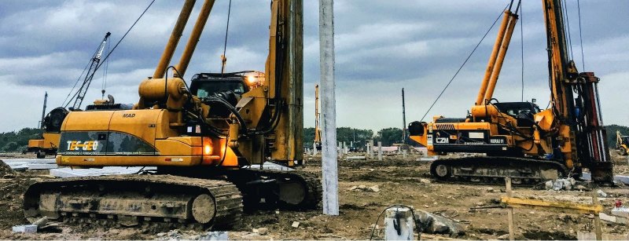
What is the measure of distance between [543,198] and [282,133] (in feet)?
21.6

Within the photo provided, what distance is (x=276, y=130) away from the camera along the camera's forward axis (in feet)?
23.9

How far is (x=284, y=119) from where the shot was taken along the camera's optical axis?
7234mm

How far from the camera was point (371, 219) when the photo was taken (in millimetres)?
6883

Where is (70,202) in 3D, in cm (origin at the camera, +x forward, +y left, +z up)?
(670, 398, -133)

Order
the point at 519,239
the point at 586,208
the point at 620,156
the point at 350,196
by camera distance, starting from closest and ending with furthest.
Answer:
the point at 586,208 → the point at 519,239 → the point at 350,196 → the point at 620,156

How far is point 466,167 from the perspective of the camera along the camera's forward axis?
46.5ft

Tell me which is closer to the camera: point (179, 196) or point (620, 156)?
point (179, 196)

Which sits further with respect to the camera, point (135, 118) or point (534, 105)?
point (534, 105)

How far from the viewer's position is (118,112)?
704 centimetres

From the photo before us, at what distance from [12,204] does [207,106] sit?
524 centimetres

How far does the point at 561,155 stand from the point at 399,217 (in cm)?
1142

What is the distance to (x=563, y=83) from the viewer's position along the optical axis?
12.8 meters

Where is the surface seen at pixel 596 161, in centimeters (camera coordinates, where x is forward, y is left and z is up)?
(1212, -832, -121)

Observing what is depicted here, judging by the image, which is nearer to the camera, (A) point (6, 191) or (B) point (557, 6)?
(A) point (6, 191)

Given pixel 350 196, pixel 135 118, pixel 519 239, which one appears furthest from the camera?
pixel 350 196

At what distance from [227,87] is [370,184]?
631 cm

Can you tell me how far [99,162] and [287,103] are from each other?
3.31 metres

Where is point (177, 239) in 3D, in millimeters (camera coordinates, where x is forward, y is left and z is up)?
(5219, 1744, -1519)

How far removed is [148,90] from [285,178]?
3058 millimetres

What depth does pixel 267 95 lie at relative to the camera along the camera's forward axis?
722 cm

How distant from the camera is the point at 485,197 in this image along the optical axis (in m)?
10.0

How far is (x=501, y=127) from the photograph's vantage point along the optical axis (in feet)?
45.4
